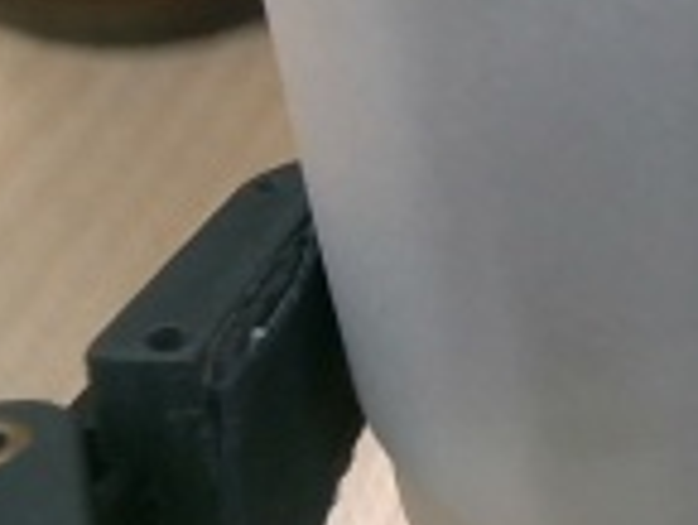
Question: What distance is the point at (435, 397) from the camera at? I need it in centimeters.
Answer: 7.1 centimeters

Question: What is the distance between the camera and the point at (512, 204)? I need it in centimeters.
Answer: 5.5 centimeters

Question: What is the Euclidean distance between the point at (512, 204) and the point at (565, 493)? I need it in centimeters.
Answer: 2.3 centimeters

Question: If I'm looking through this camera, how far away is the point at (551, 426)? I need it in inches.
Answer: 2.6 inches

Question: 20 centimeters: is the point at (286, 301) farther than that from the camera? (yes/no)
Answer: no

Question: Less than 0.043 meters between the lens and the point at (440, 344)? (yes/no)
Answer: no

